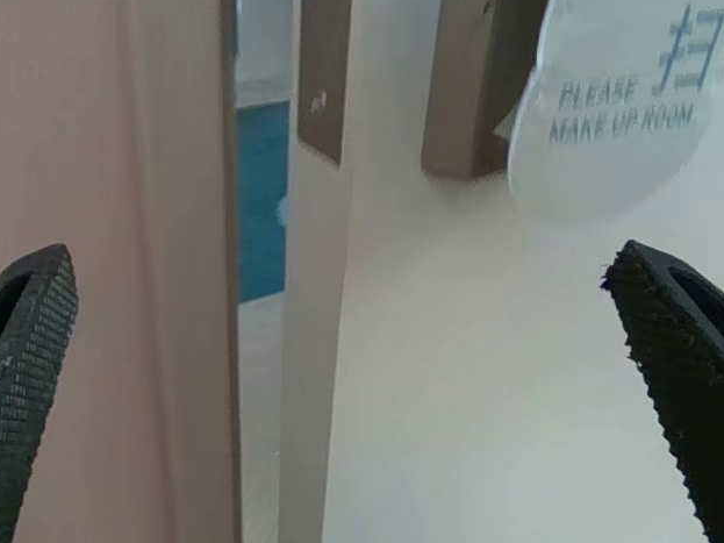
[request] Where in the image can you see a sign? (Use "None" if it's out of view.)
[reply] [630, 85]
